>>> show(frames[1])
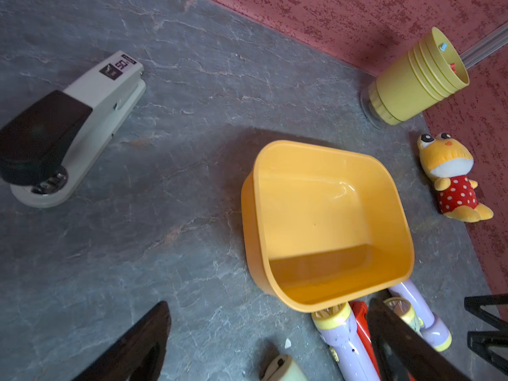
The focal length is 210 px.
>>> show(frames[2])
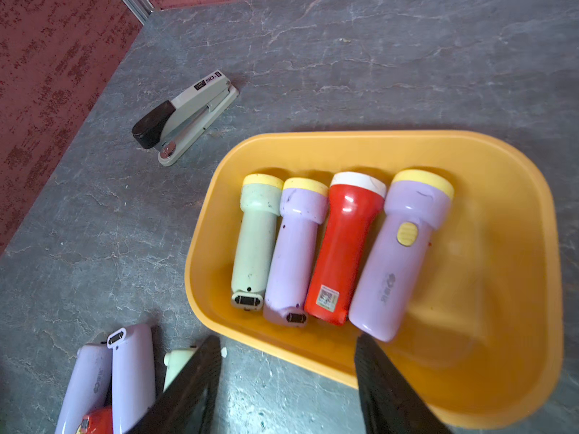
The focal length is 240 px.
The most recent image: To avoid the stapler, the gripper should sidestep right.
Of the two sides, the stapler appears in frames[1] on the left.
